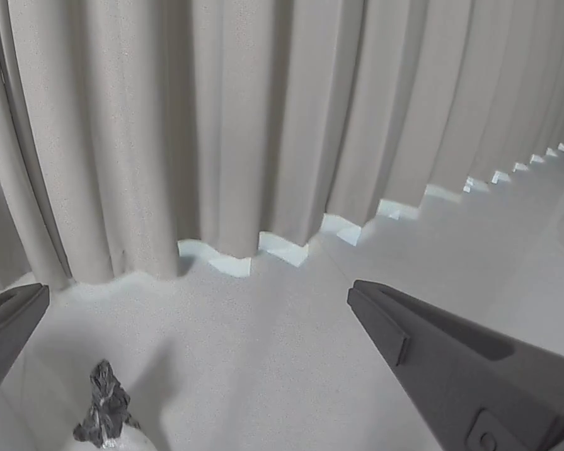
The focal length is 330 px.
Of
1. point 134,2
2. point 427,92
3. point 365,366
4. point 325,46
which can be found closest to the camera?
point 134,2

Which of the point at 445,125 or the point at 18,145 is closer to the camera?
the point at 18,145

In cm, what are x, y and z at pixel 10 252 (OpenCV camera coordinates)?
(-61.5, 10.4, 60.7)

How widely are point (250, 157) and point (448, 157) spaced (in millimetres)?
742

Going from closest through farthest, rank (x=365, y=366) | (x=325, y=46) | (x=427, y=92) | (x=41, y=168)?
(x=41, y=168)
(x=325, y=46)
(x=365, y=366)
(x=427, y=92)

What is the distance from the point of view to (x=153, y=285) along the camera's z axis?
2.581ft

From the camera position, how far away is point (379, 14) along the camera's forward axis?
2.043 ft

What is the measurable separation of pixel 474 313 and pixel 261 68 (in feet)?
2.62

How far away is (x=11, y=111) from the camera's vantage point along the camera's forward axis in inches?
15.56

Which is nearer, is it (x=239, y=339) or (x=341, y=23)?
(x=341, y=23)

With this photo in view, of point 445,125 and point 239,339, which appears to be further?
point 445,125

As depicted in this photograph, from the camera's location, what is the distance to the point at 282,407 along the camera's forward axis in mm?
627

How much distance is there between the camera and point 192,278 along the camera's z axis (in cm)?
82.7

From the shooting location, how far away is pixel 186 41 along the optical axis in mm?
523

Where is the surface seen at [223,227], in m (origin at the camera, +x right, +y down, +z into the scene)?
(-0.140, 0.006, 0.797)

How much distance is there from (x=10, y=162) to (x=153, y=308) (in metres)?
0.46

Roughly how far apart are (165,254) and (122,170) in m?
0.23

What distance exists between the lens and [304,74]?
0.62 m

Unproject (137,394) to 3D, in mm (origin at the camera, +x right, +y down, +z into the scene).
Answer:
(-259, 347, 592)

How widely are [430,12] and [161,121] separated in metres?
0.69

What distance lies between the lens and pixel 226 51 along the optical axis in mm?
522

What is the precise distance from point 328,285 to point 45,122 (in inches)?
29.26

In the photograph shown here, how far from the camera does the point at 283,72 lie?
2.044 ft
